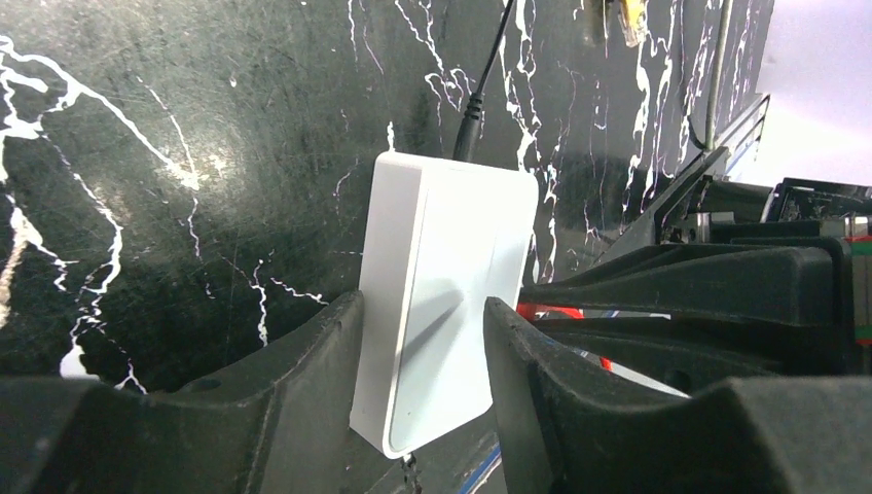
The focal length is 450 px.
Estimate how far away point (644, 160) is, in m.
0.323
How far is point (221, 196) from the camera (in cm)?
11.0
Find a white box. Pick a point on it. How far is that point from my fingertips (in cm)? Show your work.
Where the fingertips would meet: pixel (420, 304), depth ≈ 14.9 cm
White box: pixel (452, 208), depth ≈ 14.0 cm
Ahead = object depth − fingertip depth = 14.0 − 14.9 = -0.9 cm
Right of the fingertips ≈ 1.0 cm
Down from the fingertips ≈ -3.1 cm
Distance = √(ahead² + right² + down²) = √((-0.9)² + 1.0² + (-3.1)²) = 3.4 cm
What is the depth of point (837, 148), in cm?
57.0
